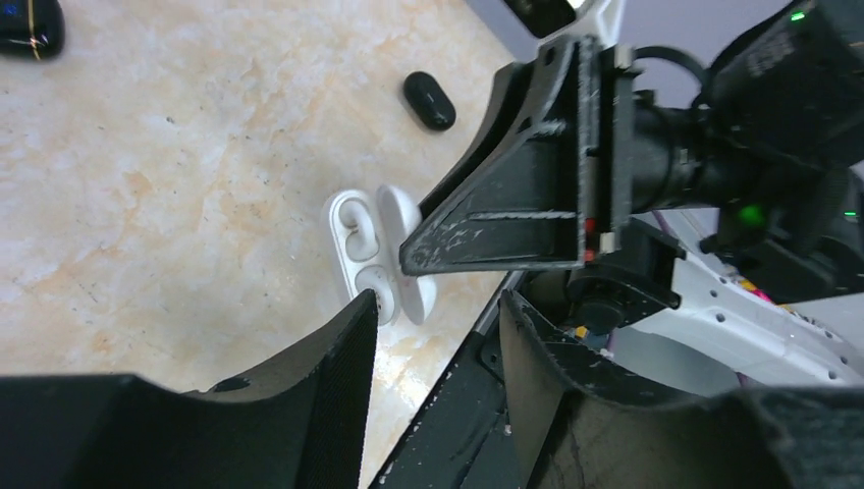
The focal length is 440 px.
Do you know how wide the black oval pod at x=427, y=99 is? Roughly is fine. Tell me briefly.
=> About 4cm across.
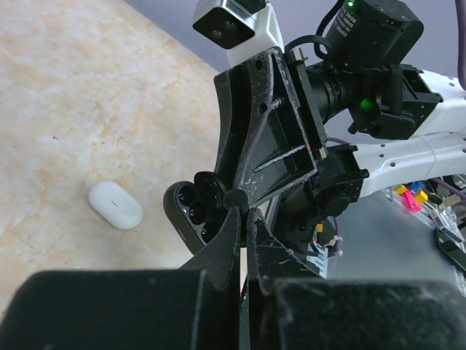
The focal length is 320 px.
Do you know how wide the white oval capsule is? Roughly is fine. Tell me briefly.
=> About 4cm across.
